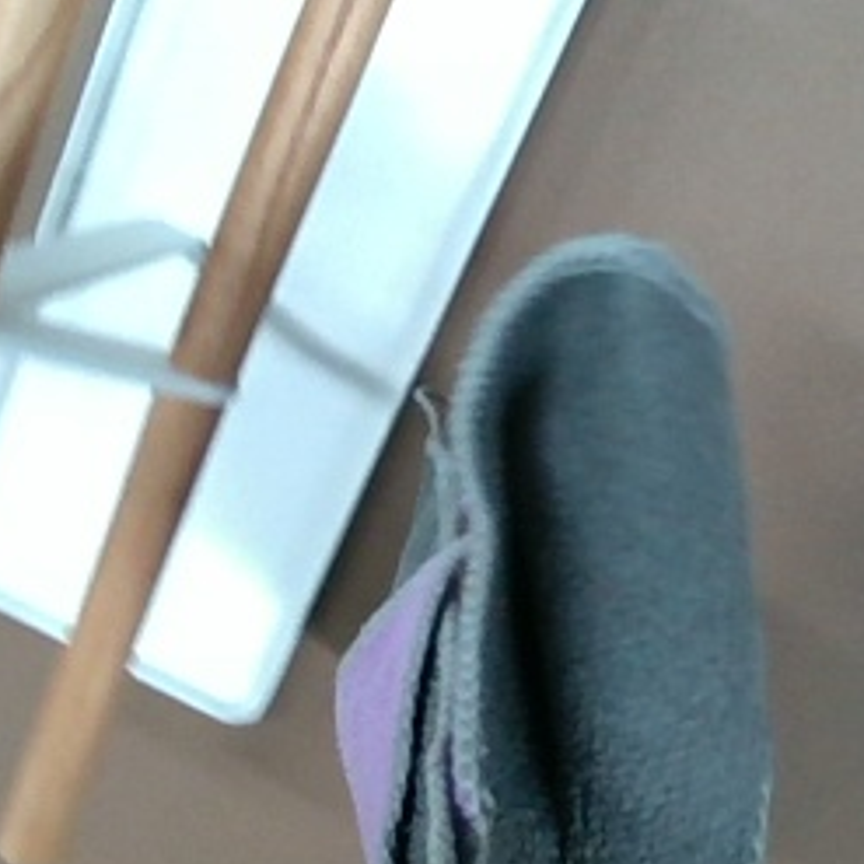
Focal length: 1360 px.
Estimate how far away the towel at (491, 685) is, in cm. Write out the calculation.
Actual size ≈ 5.8 cm
Edge pixels: (338, 700), (759, 660)
Size in pixels = √((759 - 338)² + (700 - 660)²) = 423 px
Depth = focal length × actual size / size in pixels = 1360 × 5.8 / 423 = 18.6 cm
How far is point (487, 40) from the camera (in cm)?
32.7
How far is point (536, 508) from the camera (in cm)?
19.2
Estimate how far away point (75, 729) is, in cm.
28.7
